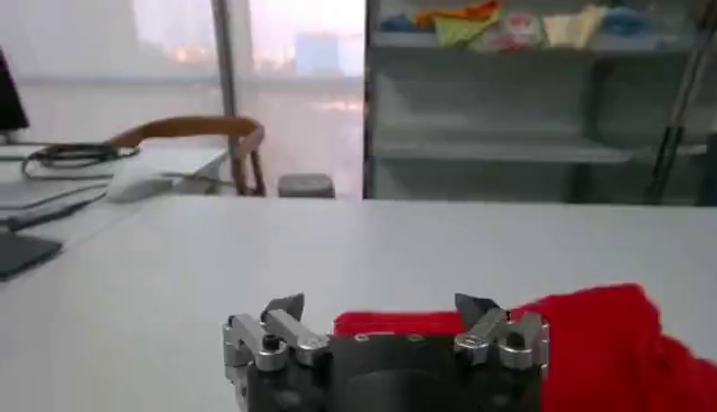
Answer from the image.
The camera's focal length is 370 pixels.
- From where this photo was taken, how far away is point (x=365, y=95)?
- In this image, the depth of point (x=365, y=95) is roughly 112.7 cm.
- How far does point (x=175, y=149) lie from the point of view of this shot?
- Judging by eye, point (x=175, y=149) is 95.5 cm from the camera.
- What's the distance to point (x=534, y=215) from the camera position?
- Along the camera's viewing axis, point (x=534, y=215) is 56.9 cm out.
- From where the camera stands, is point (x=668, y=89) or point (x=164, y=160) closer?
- Between point (x=668, y=89) and point (x=164, y=160), the lens is nearest to point (x=164, y=160).
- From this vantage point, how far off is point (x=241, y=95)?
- Looking through the camera, point (x=241, y=95) is about 182.4 cm away.
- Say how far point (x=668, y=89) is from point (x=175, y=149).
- The vector from point (x=668, y=89) to point (x=175, y=149) has a length of 172.5 cm.
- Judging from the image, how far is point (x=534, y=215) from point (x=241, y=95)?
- A string stretched from point (x=534, y=215) to point (x=241, y=95) would measure 162.5 cm.
